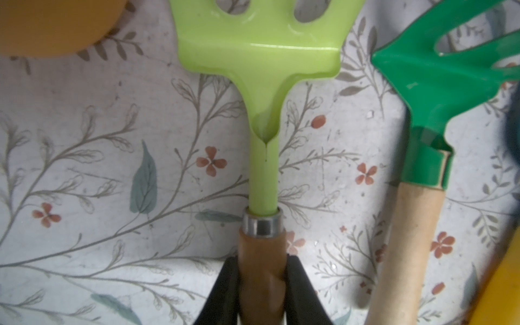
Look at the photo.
The dark green rake at column 428, row 79, relative to the gripper: left side or right side?
(A) right
(B) left
(A) right

How much up-down offset separates the dark green rake at column 428, row 79 from the TCP's approach line in the tool frame?
(A) up: 8.2 cm
(B) down: 8.2 cm
(A) up: 8.2 cm

How much reach is still needed along the approach axis to get level with the dark green rake at column 428, row 79?
(A) 4.7 cm
(B) 3.2 cm
(C) 7.0 cm
(B) 3.2 cm

